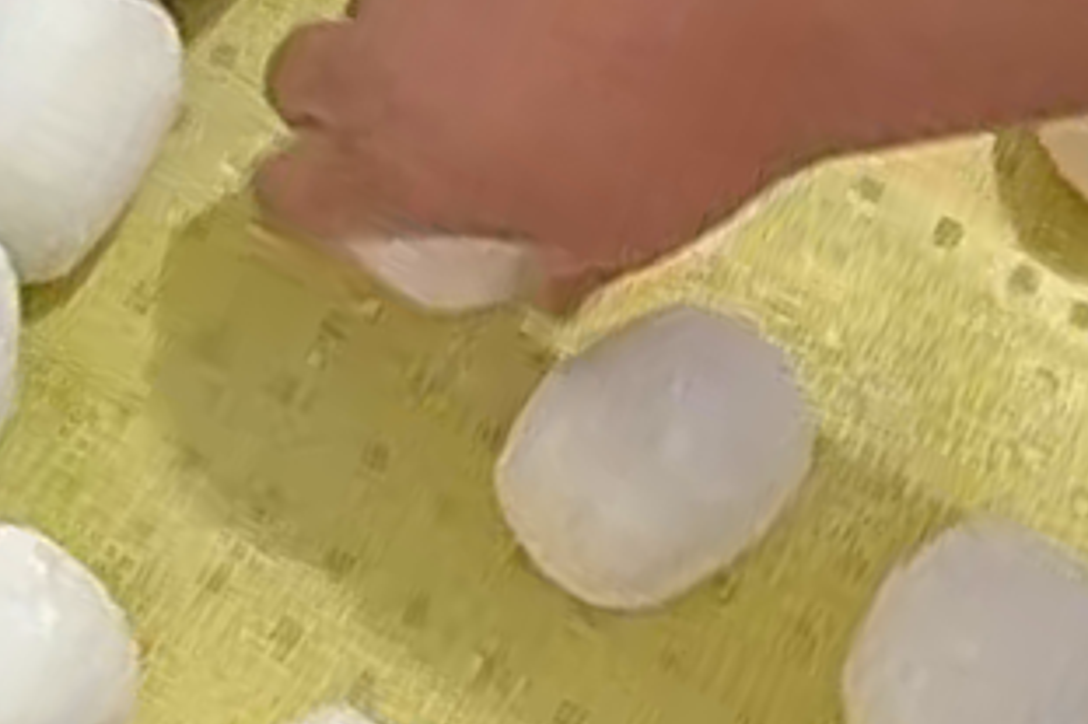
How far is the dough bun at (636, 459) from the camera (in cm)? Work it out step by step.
Endpoints: (519, 548), (795, 368)
Real size ~ 6.9 cm
Size in pixels = sqrt((795 - 519)**2 + (548 - 368)**2) = 330 px
Focal length ~ 2350 px
Distance from the camera = focal length * real size / size in pixels = 2350 * 6.9 / 330 = 49.1 cm
